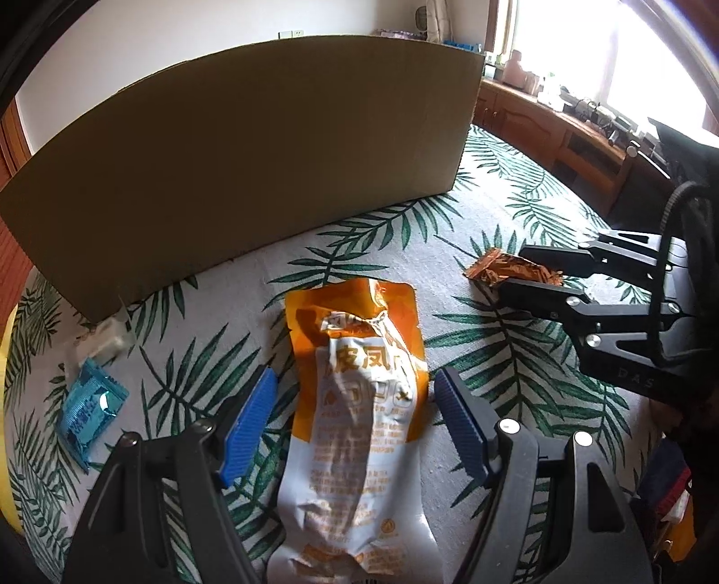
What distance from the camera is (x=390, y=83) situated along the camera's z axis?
0.112 metres

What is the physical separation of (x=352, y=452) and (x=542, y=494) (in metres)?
0.098

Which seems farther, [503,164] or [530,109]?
[530,109]

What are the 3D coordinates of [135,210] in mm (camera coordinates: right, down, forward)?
(-110, -44, 99)

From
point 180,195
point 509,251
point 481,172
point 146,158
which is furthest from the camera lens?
point 481,172

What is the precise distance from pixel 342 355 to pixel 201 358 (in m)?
0.076

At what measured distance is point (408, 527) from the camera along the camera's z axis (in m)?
0.080

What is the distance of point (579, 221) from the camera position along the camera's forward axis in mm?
210

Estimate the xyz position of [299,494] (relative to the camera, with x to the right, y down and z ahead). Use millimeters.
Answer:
(-21, 72, 81)

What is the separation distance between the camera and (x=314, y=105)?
0.107 meters

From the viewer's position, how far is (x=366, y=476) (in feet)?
0.273

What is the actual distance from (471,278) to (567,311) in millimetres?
64

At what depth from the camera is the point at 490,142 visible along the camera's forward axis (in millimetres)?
299

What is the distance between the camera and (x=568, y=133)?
0.711m

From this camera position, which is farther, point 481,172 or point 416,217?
point 481,172

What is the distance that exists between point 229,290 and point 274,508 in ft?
0.386

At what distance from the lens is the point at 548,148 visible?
2.754 ft

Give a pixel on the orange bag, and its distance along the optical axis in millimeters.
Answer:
(360, 404), 96 millimeters
